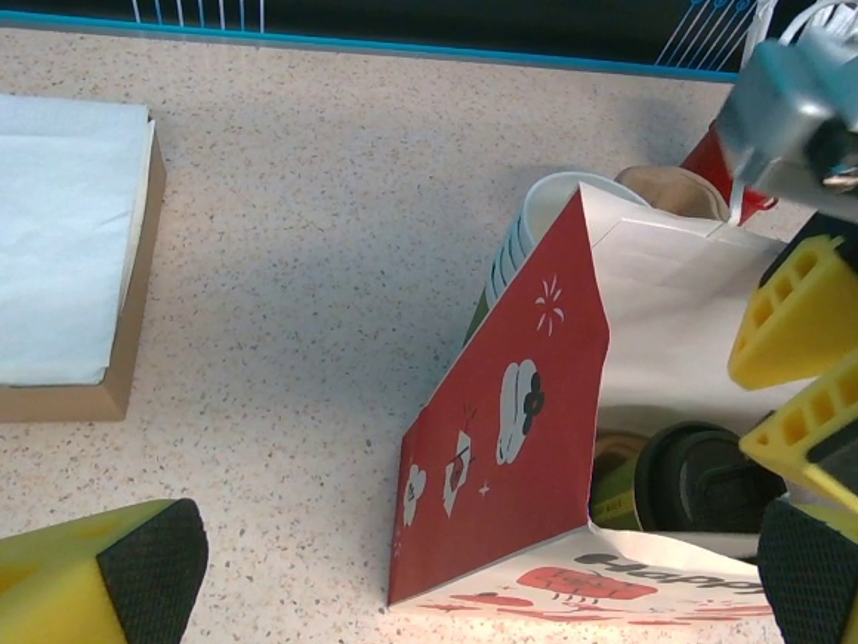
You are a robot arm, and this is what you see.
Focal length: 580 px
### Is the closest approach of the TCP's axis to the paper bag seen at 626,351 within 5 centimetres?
no

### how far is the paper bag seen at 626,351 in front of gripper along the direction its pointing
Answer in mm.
196

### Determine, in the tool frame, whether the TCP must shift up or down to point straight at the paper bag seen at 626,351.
down

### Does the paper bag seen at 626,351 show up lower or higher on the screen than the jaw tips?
higher

